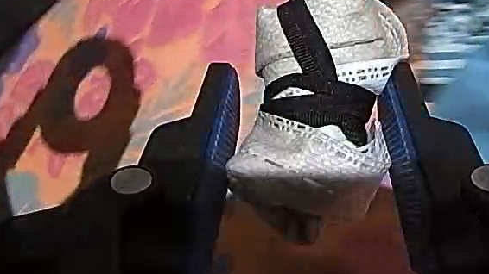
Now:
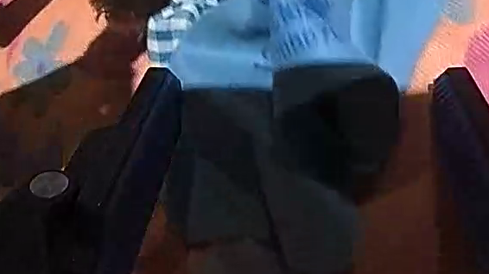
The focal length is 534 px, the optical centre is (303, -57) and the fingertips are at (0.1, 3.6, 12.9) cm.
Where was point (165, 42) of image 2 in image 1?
[452, 65]
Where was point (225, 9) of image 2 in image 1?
out of view
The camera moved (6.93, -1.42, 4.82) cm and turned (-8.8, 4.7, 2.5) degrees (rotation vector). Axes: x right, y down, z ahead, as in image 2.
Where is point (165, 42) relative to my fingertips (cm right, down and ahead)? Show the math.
In image 1: (452, 65)
Lens distortion: small
Without the rotation = (452, 65) rotated by (8.8, -4.7, -2.5) degrees = (406, -26)
Disparity in x = 406 - 165 = 241 px
Pixels from centre = 406 - 303 = 103 px
Depth = (focal length * move right - pixels from centre * move ahead) / disparity = (534 * 6.93 - 103 * 4.82) / 241 = (3700.62 - 496.46) / 241 = 3204.16 / 241 = 13.3 cm
Right of the camera ≈ -3.6 cm
Down from the camera ≈ 2.6 cm
Offset = (right, down, depth) - fingertips = (-3.6, 2.6, 13.3) - (0.1, 3.6, 12.9) = (-3.7, -1.0, 0.4) cm
If I closed now, would that point be between the fingertips? maybe
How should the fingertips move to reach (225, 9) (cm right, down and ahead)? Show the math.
In image 1: out of view, so can't triangulate
Depth ≈ 12.6 cm
Right of the camera = (x - centre x) * depth / focal length = (225 - 303) * 12.6 / 534 = -1.8 cm
Down from the camera = (y - centre y) * depth / focal length = (9 - (-57)) * 12.6 / 534 = 1.6 cm
Offset = (right, down, depth) - fingertips = (-1.8, 1.6, 12.6) - (0.1, 3.6, 12.9) = (-1.9, -2.0, -0.3) cm
If I closed now, would that point be between the fingertips? no
